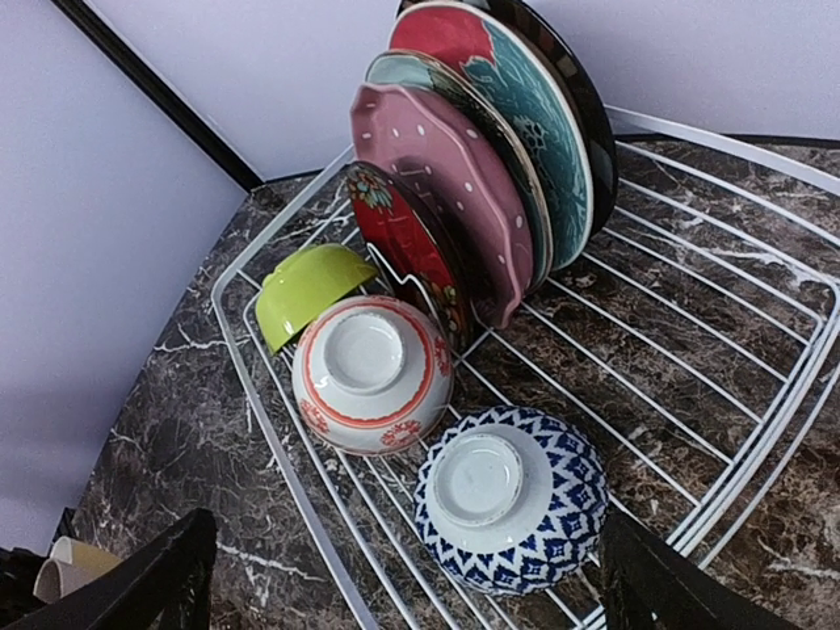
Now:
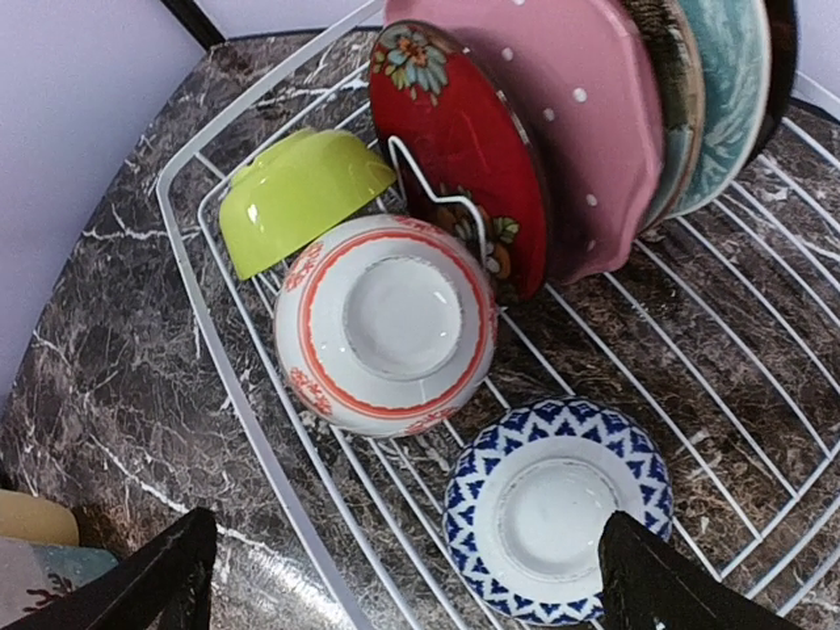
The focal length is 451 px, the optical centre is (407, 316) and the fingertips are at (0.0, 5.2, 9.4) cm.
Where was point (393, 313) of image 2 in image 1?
[358, 350]
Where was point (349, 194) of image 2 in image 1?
[339, 284]
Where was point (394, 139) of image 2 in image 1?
[369, 244]
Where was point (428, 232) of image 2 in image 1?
[386, 301]
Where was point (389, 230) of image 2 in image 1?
[359, 302]
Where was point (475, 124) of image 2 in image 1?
[408, 222]
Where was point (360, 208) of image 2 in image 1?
[347, 292]
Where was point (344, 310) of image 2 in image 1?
[325, 349]
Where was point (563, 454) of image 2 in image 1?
[482, 435]
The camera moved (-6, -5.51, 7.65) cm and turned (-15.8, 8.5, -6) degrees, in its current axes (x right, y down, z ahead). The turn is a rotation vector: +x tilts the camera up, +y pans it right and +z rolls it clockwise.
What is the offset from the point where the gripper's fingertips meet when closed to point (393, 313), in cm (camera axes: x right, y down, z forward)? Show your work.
Match in image 1: (358, 350)
Lens distortion: small
Corrected for the turn = (358, 350) rotated by (15.8, -8.5, 6) degrees = (290, 214)
Shift in x = 290 - 393 = -103 px
Pixels from centre = 290 - 407 = -117 px
Depth = (focal length * move right - pixels from centre * move ahead) / shift = (451 * (-6) - (-117) * 7.65) / (-103) = (-2706 - (-895.05)) / (-103) = -1810.95 / (-103) = 17.6 cm
Right of the camera = (x - centre x) * depth / focal length = (393 - 407) * 17.6 / 451 = -0.5 cm
Down from the camera = (y - centre y) * depth / focal length = (313 - 316) * 17.6 / 451 = -0.1 cm
Offset = (right, down, depth) - fingertips = (-0.5, -0.1, 17.6) - (0.0, 5.2, 9.4) = (-0.5, -5.3, 8.2) cm
Is that point where the fingertips would close? no
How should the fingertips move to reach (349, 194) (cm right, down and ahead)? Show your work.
Match in image 1: (339, 284)
Lens distortion: small
Corrected for the turn = (339, 284) rotated by (15.8, -8.5, 6) degrees = (273, 138)
Shift in x = 273 - 349 = -76 px
Pixels from centre = 273 - 407 = -134 px
Depth = (focal length * move right - pixels from centre * move ahead) / shift = (451 * (-6) - (-134) * 7.65) / (-76) = (-2706 - (-1025.1)) / (-76) = -1680.9 / (-76) = 22.1 cm
Right of the camera = (x - centre x) * depth / focal length = (349 - 407) * 22.1 / 451 = -2.8 cm
Down from the camera = (y - centre y) * depth / focal length = (194 - 316) * 22.1 / 451 = -6.0 cm
Offset = (right, down, depth) - fingertips = (-2.8, -6.0, 22.1) - (0.0, 5.2, 9.4) = (-2.8, -11.2, 12.7) cm
Is that point where the fingertips would close? no
